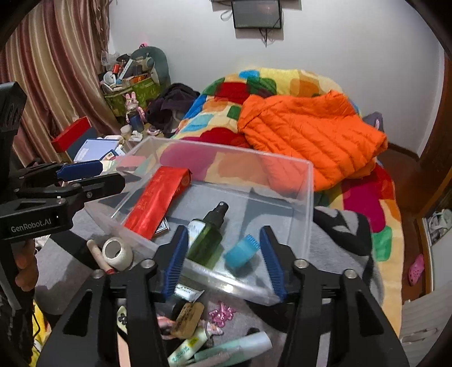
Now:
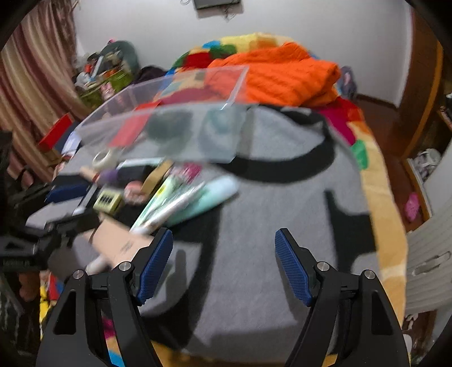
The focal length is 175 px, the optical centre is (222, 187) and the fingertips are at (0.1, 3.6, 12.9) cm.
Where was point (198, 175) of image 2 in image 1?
[230, 319]
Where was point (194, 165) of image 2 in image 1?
[227, 304]
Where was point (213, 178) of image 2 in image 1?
[248, 334]
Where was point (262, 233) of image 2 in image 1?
out of view
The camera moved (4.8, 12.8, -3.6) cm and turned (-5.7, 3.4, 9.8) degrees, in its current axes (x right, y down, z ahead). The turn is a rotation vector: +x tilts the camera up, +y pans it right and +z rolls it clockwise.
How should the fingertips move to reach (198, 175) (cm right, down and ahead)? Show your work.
Match in image 1: (230, 319)
Lens distortion: too large to triangulate
Depth: about 18.9 cm
Right of the camera = (x - centre x) * depth / focal length = (198 - 222) * 18.9 / 175 = -2.6 cm
Down from the camera = (y - centre y) * depth / focal length = (175 - 187) * 18.9 / 175 = -1.3 cm
Offset = (right, down, depth) - fingertips = (-2.6, -1.3, 18.9) - (0.1, 3.6, 12.9) = (-2.7, -4.9, 6.0) cm
Would closing now pinch that exact spot? no
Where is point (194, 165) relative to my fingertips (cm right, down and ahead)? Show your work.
Match in image 1: (227, 304)
Lens distortion: too large to triangulate
Depth: about 19.7 cm
Right of the camera = (x - centre x) * depth / focal length = (194 - 222) * 19.7 / 175 = -3.2 cm
Down from the camera = (y - centre y) * depth / focal length = (165 - 187) * 19.7 / 175 = -2.5 cm
Offset = (right, down, depth) - fingertips = (-3.2, -2.5, 19.7) - (0.1, 3.6, 12.9) = (-3.3, -6.1, 6.8) cm
Would closing now pinch that exact spot? no
